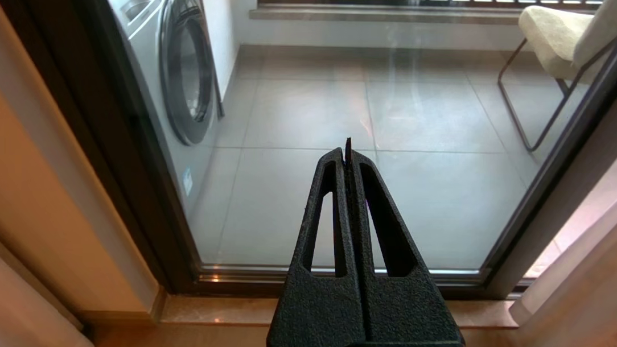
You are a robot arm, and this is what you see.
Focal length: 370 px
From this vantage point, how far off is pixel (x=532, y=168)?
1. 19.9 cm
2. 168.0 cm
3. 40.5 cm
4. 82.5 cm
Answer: 4. 82.5 cm
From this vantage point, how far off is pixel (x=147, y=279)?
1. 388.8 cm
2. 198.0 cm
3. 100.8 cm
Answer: 3. 100.8 cm
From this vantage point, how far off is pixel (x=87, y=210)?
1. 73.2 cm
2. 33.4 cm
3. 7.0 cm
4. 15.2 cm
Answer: 1. 73.2 cm
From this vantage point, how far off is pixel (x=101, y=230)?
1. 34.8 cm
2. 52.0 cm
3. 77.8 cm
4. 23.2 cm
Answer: 3. 77.8 cm
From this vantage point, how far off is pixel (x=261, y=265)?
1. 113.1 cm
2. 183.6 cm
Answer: 1. 113.1 cm
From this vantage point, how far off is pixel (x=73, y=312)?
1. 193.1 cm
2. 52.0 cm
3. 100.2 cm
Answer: 3. 100.2 cm
